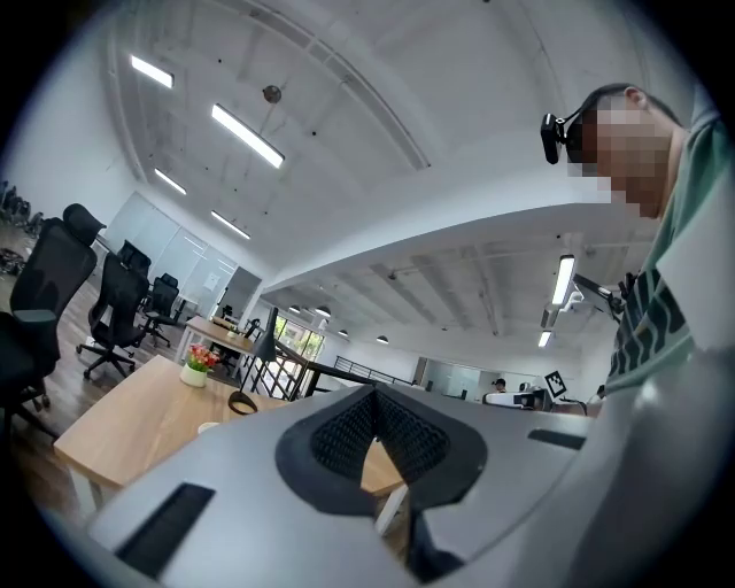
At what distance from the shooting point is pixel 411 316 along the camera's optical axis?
22.717 feet

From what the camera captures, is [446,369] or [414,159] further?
[446,369]

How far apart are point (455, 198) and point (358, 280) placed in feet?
15.789

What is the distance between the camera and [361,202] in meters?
2.769

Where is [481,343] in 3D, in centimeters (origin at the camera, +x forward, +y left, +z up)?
(545.2, -400.2, -169.8)

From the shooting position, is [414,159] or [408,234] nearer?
[408,234]

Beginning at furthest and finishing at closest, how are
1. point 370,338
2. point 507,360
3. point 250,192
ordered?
point 370,338, point 507,360, point 250,192

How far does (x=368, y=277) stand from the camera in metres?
5.378

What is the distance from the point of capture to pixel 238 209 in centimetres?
421.6

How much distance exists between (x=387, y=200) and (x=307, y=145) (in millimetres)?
1647

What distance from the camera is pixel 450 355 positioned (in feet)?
19.523

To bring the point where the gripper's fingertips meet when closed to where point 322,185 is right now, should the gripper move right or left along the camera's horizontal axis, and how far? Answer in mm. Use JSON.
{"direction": "left", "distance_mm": 871}

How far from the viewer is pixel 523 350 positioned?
439.5cm

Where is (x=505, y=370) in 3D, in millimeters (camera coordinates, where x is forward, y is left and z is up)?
(4527, -4423, -2403)

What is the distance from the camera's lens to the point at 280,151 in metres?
2.270

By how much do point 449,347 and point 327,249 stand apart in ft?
18.882

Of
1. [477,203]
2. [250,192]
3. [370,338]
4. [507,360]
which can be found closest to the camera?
[477,203]

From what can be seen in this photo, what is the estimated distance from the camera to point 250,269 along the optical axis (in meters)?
4.821

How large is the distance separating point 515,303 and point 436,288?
199.4cm

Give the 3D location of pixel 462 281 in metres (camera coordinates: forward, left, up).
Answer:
(3.840, -2.209, 0.346)

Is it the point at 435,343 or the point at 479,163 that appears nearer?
the point at 479,163

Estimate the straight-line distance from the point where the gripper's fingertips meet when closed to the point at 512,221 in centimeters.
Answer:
119.8

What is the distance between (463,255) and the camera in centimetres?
281.4

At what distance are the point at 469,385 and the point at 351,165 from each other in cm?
742.9

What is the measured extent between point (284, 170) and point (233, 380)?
385.4cm

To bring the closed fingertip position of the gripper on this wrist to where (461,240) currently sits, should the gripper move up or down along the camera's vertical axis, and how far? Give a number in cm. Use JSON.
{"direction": "up", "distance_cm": 44.9}

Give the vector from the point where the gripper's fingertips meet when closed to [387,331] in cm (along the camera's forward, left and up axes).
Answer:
(770.8, -82.3, -154.8)
